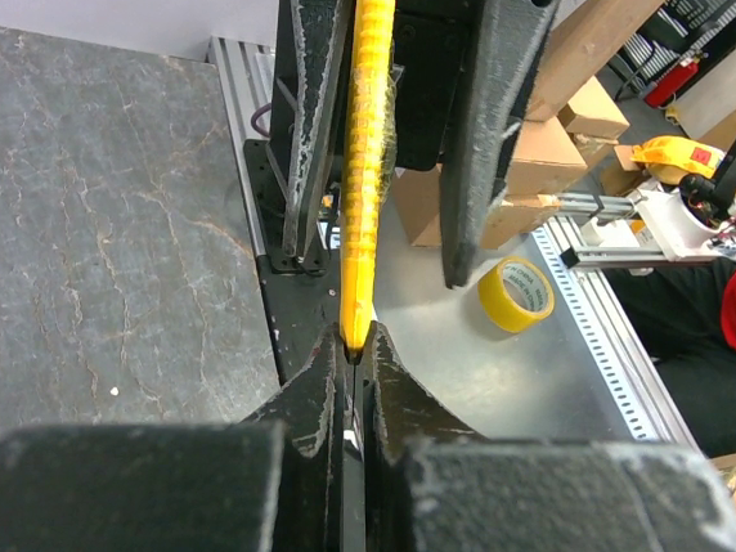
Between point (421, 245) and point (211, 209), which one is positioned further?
point (421, 245)

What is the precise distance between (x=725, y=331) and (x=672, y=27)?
2885mm

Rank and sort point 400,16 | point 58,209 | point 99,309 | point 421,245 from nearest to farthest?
point 400,16 < point 99,309 < point 58,209 < point 421,245

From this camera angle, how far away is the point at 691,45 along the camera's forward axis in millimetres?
3167

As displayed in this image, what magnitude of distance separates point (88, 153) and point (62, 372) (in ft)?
0.831

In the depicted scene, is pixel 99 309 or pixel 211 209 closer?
pixel 99 309

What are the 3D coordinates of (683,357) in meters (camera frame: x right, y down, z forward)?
(0.575, 0.147, 0.920)

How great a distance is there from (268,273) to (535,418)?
0.371 m

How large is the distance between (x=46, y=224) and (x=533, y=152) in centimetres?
54.6

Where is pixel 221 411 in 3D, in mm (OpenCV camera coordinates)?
(-136, 126, 469)

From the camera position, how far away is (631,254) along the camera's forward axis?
87.5 centimetres

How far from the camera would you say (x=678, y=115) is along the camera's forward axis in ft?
11.585

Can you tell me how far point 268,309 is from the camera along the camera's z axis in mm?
548

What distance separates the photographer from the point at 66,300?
45.8 centimetres

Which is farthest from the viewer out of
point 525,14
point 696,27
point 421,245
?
point 696,27

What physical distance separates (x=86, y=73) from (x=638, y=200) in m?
0.950

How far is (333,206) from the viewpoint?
0.657 m

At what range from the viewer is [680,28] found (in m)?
3.112

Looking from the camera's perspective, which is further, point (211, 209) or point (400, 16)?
point (211, 209)

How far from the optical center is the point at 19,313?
0.435 metres

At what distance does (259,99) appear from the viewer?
2.321ft

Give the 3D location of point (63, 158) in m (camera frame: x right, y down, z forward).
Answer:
(-0.326, -0.126, 0.531)

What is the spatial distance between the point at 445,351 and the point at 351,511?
51.2cm
